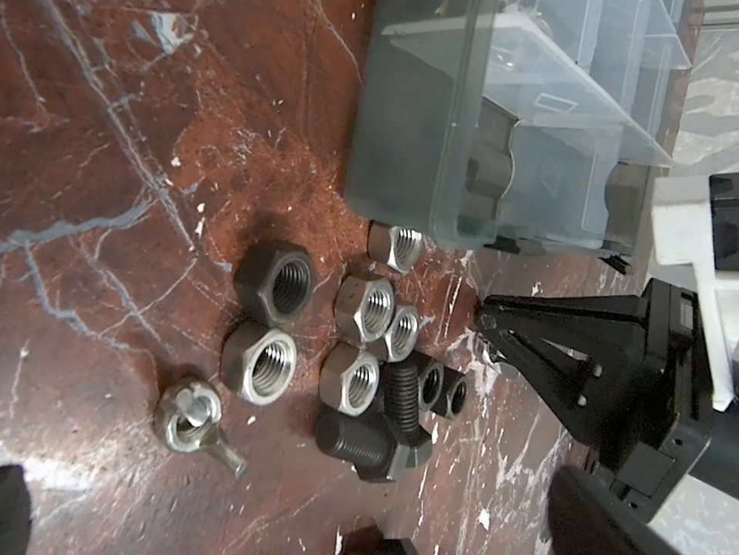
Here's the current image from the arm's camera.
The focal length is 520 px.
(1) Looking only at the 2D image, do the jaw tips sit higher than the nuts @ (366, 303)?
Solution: no
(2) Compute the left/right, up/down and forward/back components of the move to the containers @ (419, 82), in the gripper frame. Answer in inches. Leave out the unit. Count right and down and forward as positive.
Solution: +1.7, -1.8, +4.3
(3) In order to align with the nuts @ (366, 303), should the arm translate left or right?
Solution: right
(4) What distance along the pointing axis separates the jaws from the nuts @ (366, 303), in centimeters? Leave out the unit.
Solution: 10.3
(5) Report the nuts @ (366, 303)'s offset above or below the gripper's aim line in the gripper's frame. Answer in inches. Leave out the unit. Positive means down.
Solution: +1.4
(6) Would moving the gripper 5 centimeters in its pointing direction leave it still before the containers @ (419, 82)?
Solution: yes
